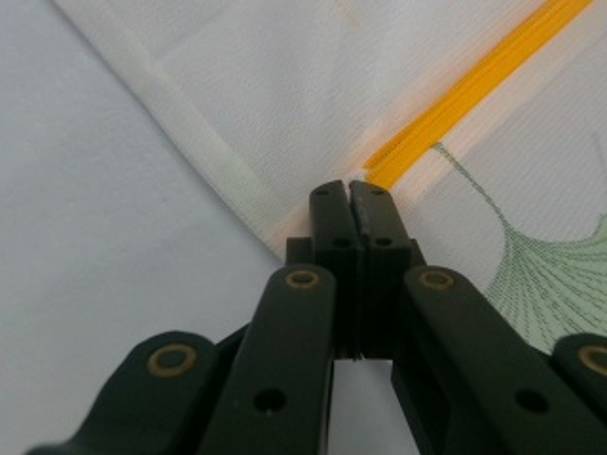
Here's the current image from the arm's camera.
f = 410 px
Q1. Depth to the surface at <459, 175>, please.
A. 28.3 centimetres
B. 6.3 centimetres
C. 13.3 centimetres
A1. C.

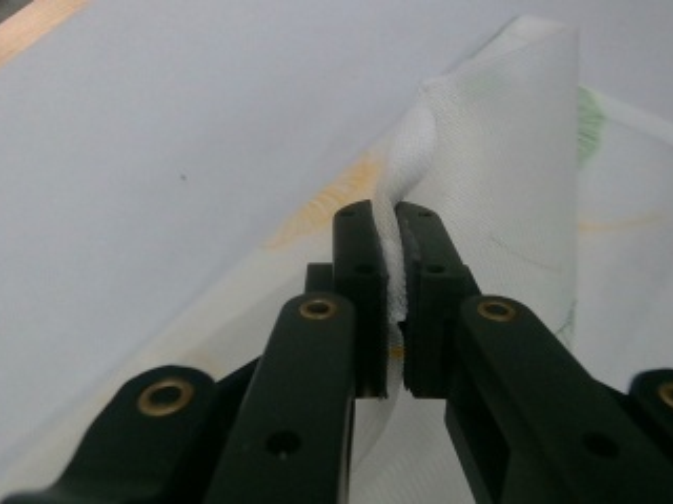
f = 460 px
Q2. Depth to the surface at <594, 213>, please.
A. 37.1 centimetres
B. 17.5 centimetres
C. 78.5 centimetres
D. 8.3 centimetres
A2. B.

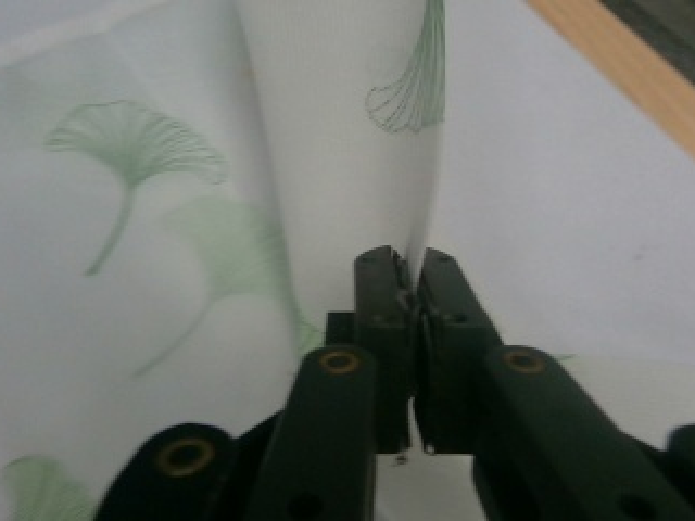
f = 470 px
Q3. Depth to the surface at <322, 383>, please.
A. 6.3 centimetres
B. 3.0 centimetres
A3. A.

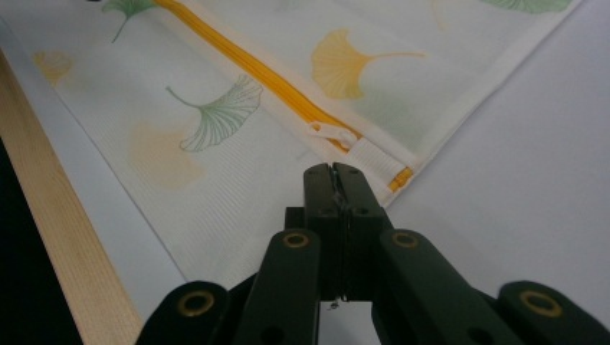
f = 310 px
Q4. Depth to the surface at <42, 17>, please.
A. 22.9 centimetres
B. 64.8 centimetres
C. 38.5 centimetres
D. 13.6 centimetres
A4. A.

